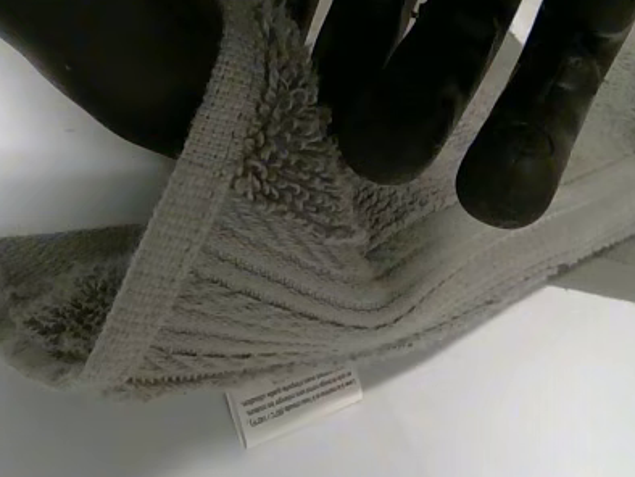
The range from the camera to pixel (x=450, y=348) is 227 millimeters.
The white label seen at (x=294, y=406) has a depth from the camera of 173 millimeters.
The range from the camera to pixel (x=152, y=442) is 145 millimeters.
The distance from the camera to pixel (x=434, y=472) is 191 millimeters.
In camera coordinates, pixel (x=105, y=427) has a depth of 141 millimeters.
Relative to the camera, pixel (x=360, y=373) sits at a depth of 194 millimeters.
